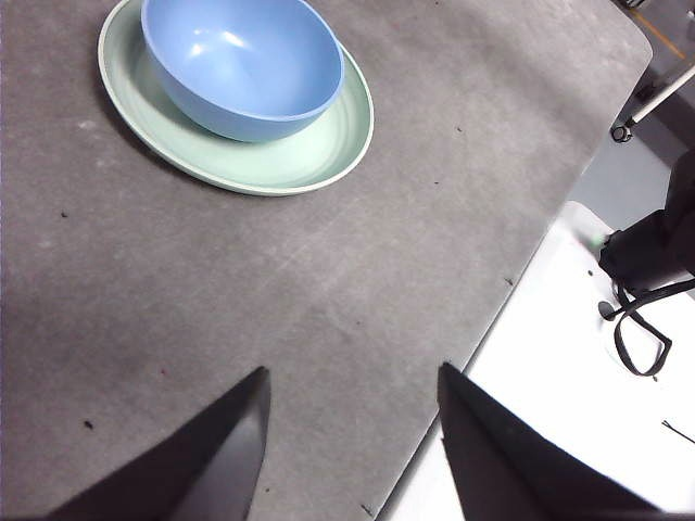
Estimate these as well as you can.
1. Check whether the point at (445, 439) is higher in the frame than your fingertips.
no
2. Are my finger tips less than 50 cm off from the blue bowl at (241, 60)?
yes
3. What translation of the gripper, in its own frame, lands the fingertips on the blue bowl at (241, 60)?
9.3 cm to the left, then 8.3 cm up, then 32.8 cm forward
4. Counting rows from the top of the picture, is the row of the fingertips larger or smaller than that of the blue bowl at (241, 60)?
larger
